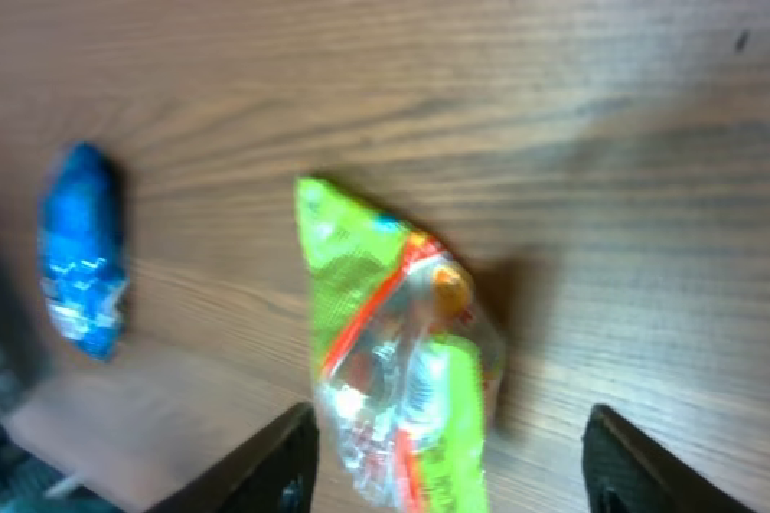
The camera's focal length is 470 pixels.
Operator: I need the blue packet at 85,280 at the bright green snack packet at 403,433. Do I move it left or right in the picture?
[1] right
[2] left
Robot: [1]
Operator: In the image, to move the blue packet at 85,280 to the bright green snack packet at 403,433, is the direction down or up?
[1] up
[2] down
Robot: [2]
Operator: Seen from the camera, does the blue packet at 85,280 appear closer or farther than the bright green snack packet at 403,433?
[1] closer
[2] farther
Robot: [2]
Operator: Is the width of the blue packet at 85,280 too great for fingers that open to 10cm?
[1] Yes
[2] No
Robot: [2]
